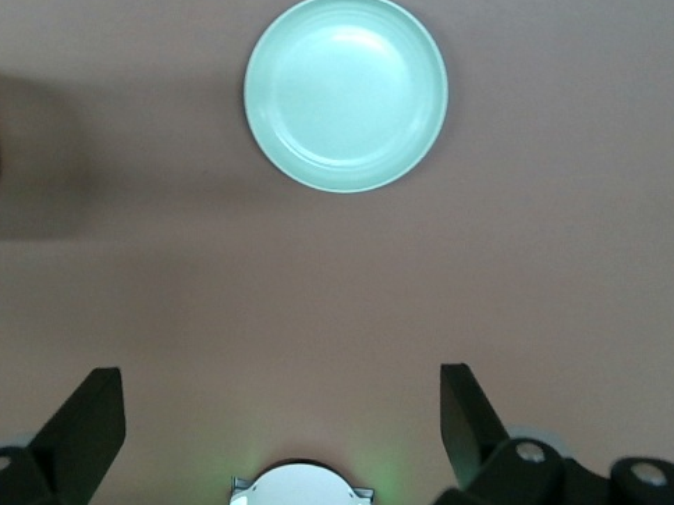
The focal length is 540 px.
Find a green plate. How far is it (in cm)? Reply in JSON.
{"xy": [347, 79], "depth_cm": 54.0}
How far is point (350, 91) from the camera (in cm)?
54.3
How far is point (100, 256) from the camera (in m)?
0.610
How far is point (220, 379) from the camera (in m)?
0.654
